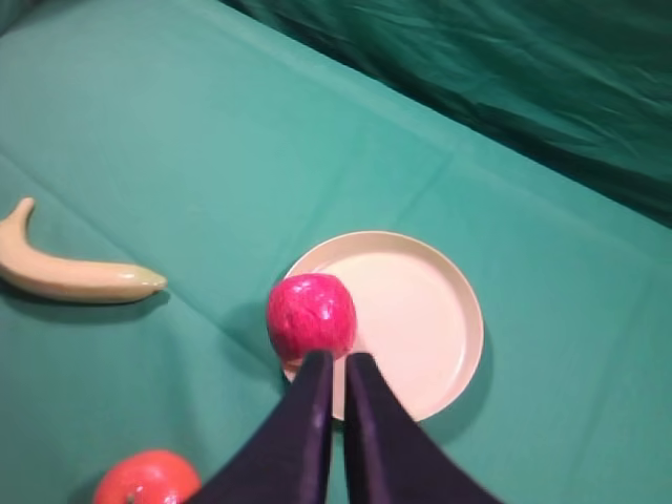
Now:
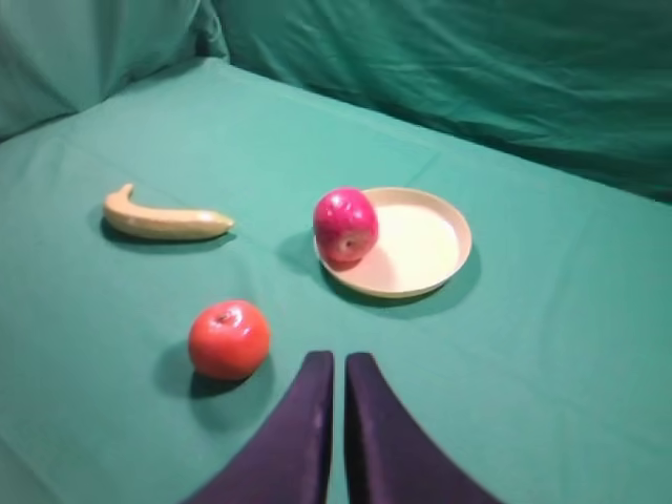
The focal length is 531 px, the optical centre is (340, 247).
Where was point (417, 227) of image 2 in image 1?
[411, 295]
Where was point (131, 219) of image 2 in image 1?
[25, 279]
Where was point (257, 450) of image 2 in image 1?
on the gripper
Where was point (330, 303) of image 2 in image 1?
hidden
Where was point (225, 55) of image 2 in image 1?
out of view
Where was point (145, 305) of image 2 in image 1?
[42, 419]
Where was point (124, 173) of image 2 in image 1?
[21, 170]
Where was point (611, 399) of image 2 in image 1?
out of view
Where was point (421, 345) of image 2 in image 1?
out of view
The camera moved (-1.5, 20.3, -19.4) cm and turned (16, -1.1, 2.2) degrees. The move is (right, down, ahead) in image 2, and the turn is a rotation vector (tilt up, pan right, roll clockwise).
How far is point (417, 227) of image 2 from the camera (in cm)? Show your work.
Same point in image 1: (411, 295)
Lens distortion: small
With the camera's turn undone = (411, 295) rotated by (-16, 1.1, -2.2) degrees = (432, 450)
Shift in y = 450 − 227 = 223 px
Pixels from centre = 450 − 247 = 203 px
Depth = (focal length × move down − pixels from centre × move ahead) ÷ shift = (531 × 20.3 − 203 × (-19.4)) ÷ 223 = (10779.3 − (-3938.2)) ÷ 223 = 14717.5 ÷ 223 = 66.0 cm
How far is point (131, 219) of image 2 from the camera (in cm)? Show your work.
Same point in image 1: (25, 279)
Lens distortion: small
With the camera's turn undone = (25, 279) rotated by (-16, 1.1, -2.2) degrees = (24, 446)
Shift in y = 446 − 219 = 227 px
Pixels from centre = 446 − 247 = 199 px
Depth = (focal length × move down − pixels from centre × move ahead) ÷ shift = (531 × 20.3 − 199 × (-19.4)) ÷ 227 = (10779.3 − (-3860.6)) ÷ 227 = 14639.9 ÷ 227 = 64.5 cm
